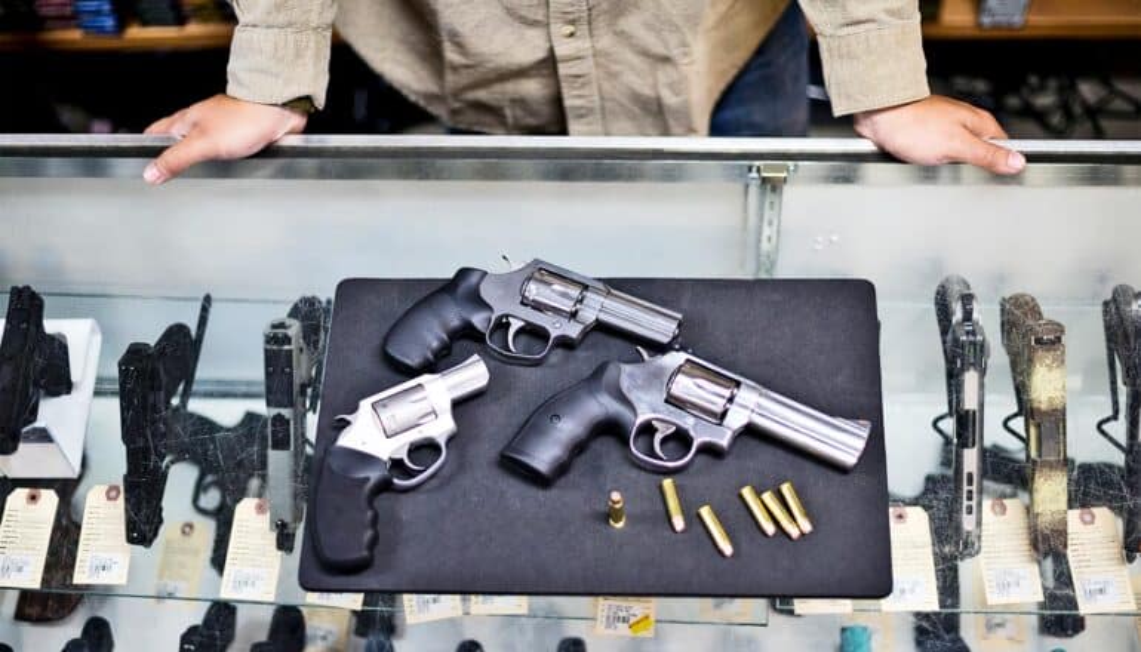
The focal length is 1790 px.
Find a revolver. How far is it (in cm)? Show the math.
Location: (674, 418)
Opposite edges: (523, 424), (870, 424)
Apparent size = 870 - 523 = 347 px
True size ~ 24.1 cm
Distance = focal length * true size / apparent size = 1790 * 24.1 / 347 = 124.3 cm
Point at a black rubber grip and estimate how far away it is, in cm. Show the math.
Location: (571, 424)
Opposite edges: (513, 466), (620, 387)
Apparent size = sqrt((620 - 513)**2 + (466 - 387)**2) = 133 px
True size ~ 9.2 cm
Distance = focal length * true size / apparent size = 1790 * 9.2 / 133 = 123.8 cm
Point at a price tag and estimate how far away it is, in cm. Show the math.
Location: (1008, 554)
Opposite edges: (1000, 498), (1015, 603)
Apparent size = sqrt((1015 - 1000)**2 + (603 - 498)**2) = 106 px
True size ~ 7.6 cm
Distance = focal length * true size / apparent size = 1790 * 7.6 / 106 = 128.3 cm
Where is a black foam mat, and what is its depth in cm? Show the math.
Location: (571, 510)
Opposite edges: (308, 510), (882, 439)
Apparent size = sqrt((882 - 308)**2 + (510 - 439)**2) = 578 px
True size ~ 39.9 cm
Distance = focal length * true size / apparent size = 1790 * 39.9 / 578 = 123.6 cm
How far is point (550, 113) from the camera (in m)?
1.51
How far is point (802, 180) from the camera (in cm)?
135.9
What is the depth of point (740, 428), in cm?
124.5
